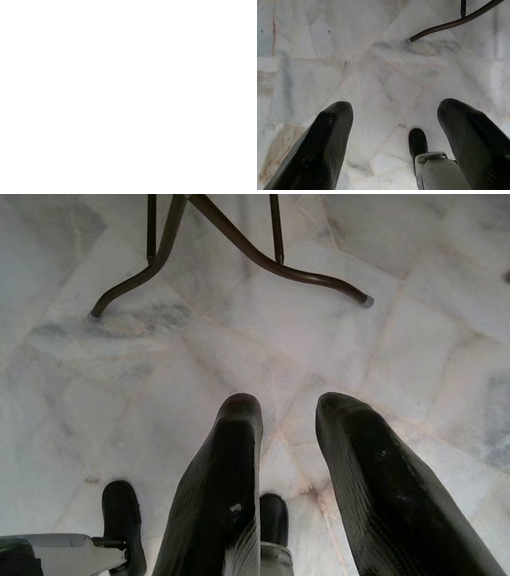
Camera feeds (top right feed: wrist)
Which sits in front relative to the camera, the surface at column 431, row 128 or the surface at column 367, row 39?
surface at column 431, row 128

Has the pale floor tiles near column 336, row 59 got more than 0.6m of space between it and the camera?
Yes.

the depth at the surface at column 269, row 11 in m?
0.883

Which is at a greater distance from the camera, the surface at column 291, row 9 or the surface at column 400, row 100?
surface at column 291, row 9

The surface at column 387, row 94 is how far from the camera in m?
0.707

